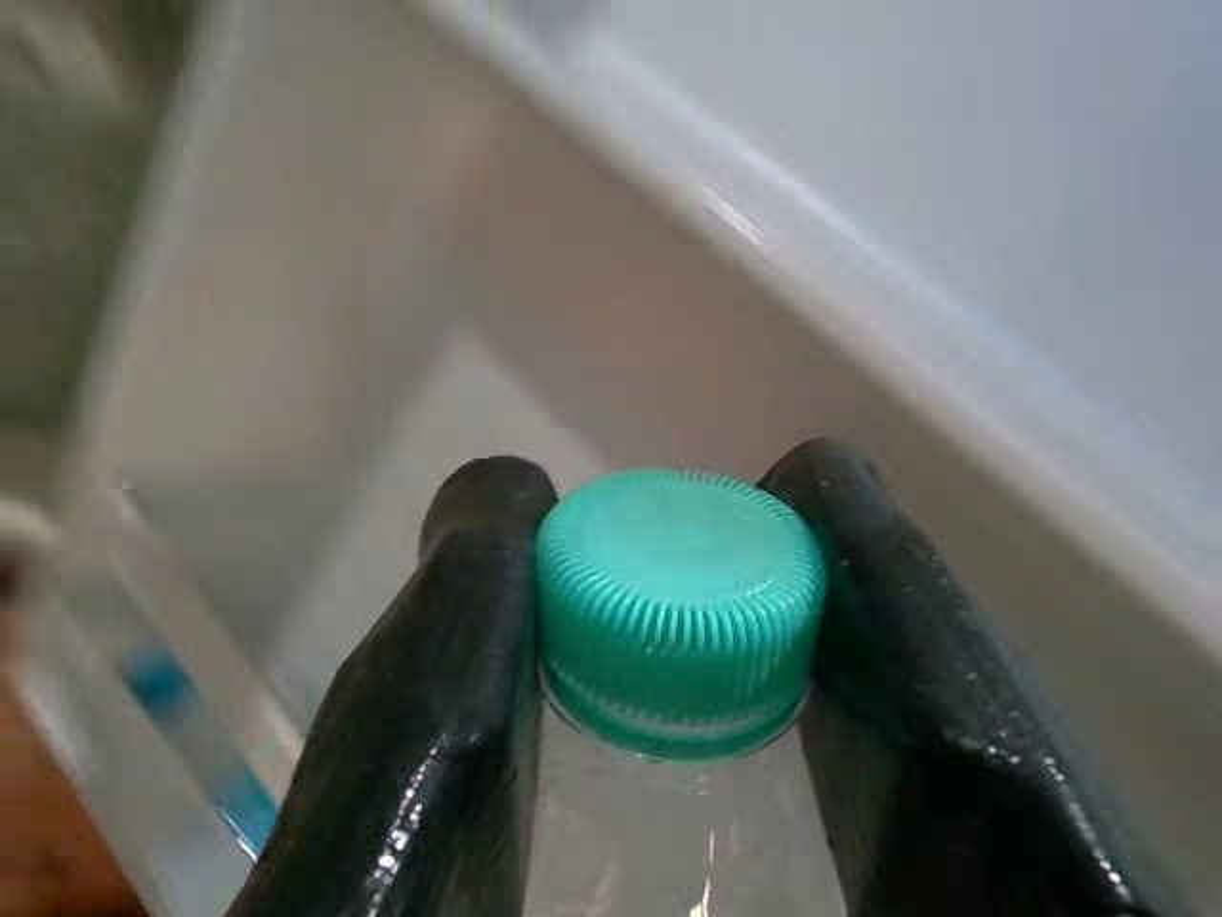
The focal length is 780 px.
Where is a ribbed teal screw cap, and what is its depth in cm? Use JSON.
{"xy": [680, 577], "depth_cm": 7.2}
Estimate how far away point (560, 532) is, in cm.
7.9
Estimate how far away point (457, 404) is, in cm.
27.5
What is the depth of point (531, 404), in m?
0.26
